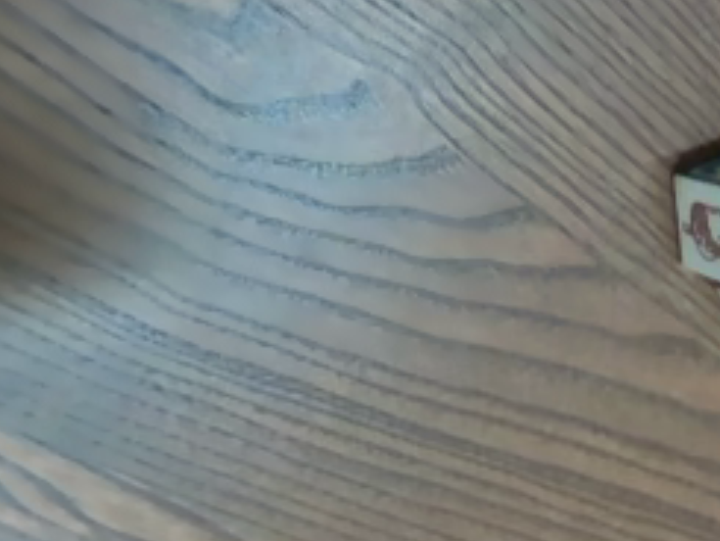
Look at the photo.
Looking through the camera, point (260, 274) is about 9.7 in away.
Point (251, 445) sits 10.1 in from the camera.
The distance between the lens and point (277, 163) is 9.4 in.
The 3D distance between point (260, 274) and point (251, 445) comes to 1.9 in.
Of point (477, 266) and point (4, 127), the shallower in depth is point (4, 127).
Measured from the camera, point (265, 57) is 9.1 in away.
